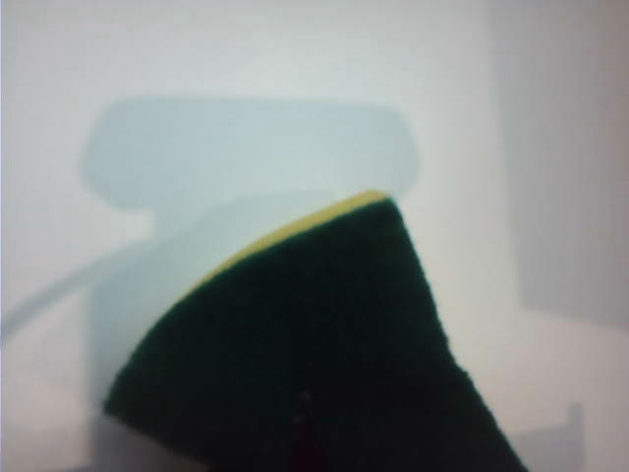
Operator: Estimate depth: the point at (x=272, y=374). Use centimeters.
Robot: 7.8 centimeters
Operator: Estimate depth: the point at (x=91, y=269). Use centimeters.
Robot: 9.8 centimeters
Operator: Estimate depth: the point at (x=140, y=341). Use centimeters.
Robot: 10.0 centimeters
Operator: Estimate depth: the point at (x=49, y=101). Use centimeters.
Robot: 9.8 centimeters
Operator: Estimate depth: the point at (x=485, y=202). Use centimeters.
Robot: 12.9 centimeters
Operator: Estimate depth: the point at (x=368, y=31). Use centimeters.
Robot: 12.3 centimeters
